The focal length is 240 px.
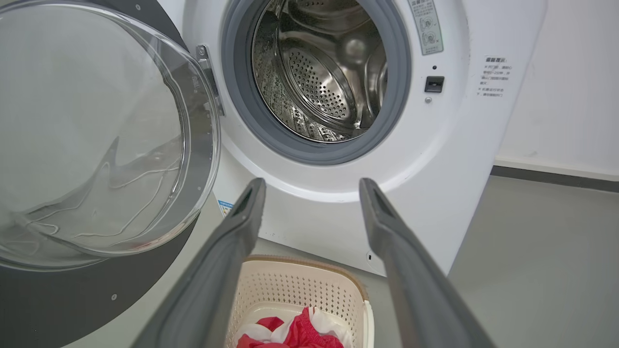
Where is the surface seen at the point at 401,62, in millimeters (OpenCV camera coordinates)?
(131, -152, 330)

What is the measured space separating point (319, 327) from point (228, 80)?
0.54m

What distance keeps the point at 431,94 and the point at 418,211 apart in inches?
8.09

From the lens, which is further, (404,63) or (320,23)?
(320,23)

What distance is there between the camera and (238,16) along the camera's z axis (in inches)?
15.58

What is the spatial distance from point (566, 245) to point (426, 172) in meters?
0.61

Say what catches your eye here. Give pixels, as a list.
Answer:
- door [49, 290]

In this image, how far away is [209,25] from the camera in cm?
42.6

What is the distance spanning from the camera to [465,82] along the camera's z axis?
0.30m

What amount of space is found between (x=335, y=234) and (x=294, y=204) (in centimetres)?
11.9

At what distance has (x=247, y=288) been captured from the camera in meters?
0.53

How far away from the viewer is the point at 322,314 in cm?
52.2

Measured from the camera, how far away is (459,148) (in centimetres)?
34.2

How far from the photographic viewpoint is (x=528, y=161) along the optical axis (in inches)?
32.41

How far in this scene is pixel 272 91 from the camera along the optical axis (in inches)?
29.42

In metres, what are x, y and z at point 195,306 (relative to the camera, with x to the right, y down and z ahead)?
(-0.029, 0.035, 0.061)

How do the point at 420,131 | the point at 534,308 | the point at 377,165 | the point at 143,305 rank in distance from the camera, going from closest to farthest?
1. the point at 420,131
2. the point at 377,165
3. the point at 534,308
4. the point at 143,305
